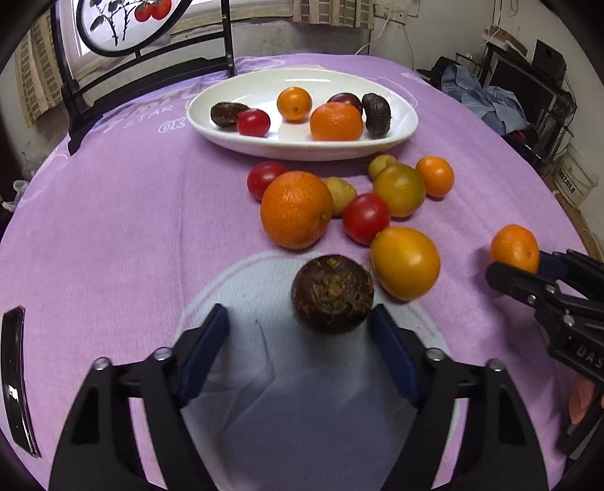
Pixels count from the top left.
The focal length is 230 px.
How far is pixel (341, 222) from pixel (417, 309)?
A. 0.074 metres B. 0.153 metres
A. 0.074 metres
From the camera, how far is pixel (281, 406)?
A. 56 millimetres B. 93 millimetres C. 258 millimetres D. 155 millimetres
B. 93 millimetres
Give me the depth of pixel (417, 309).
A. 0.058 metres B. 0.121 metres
B. 0.121 metres
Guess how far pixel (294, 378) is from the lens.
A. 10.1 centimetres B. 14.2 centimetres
A. 10.1 centimetres
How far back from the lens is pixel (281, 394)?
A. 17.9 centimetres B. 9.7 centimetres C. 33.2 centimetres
B. 9.7 centimetres
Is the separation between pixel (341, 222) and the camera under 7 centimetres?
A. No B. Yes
A. No
